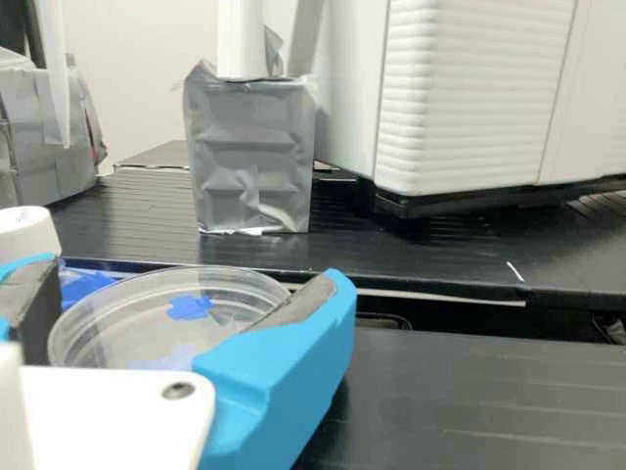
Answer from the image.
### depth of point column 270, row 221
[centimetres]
About 33.5 cm.

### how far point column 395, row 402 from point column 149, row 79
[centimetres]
About 92.8 cm.

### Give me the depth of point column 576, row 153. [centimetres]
About 35.1 cm.

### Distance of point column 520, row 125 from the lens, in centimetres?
About 31.4 cm.

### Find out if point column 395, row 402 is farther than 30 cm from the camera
Nope.

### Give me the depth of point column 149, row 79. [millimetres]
About 905 mm.

